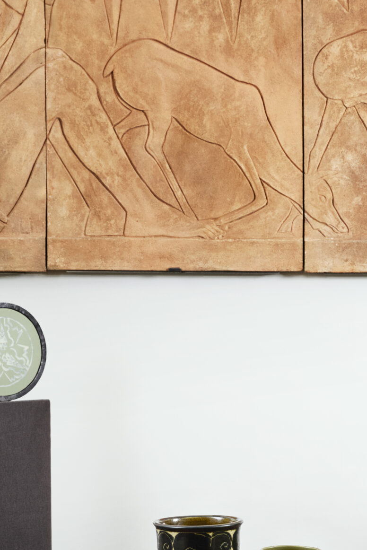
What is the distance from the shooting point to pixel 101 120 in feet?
8.39

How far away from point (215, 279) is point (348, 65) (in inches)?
24.9

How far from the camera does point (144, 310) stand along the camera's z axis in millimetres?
2569

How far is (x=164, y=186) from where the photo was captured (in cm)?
253

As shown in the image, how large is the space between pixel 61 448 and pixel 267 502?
1.82 ft

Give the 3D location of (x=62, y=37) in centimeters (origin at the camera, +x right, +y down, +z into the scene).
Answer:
(-30, -59, 258)

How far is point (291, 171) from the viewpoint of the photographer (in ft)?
8.22

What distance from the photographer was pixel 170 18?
256 cm

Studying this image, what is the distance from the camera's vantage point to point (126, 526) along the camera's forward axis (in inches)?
99.8

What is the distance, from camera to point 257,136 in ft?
8.27

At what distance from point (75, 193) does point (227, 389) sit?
2.07ft

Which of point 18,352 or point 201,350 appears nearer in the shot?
point 18,352

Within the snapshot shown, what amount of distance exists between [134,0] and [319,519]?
1407mm

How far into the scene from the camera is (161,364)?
256 centimetres

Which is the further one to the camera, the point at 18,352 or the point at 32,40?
the point at 32,40

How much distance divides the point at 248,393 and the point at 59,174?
736 millimetres

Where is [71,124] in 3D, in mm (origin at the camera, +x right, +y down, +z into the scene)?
(-280, -376, 2563)

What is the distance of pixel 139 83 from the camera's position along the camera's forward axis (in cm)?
256

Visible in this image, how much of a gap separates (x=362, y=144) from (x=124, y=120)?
1.99ft

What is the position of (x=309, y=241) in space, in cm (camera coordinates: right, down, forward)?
(32, -8, 249)
